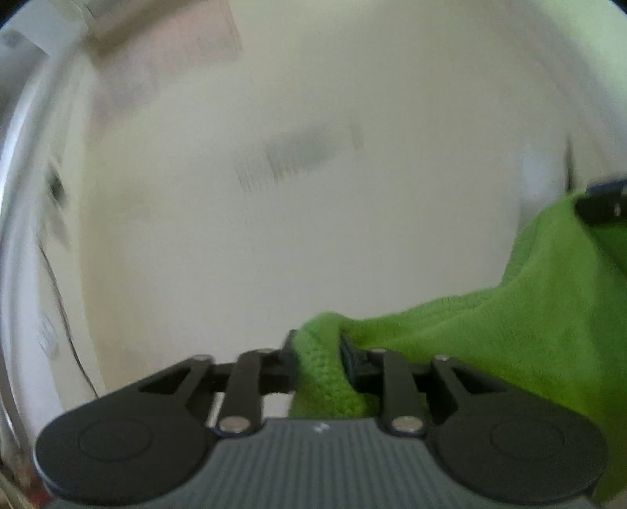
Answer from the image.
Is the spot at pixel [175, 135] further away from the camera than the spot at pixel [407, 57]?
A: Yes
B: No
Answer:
A
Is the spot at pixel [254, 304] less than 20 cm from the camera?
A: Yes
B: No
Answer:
B
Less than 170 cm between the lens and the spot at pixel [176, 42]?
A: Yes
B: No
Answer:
A
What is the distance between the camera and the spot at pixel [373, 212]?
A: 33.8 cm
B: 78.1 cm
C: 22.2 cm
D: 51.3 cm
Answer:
D
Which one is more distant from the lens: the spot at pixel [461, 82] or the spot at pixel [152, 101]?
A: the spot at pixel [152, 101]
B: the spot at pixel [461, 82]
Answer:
A
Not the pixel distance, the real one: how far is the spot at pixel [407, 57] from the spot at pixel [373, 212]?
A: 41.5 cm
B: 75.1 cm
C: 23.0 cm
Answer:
A
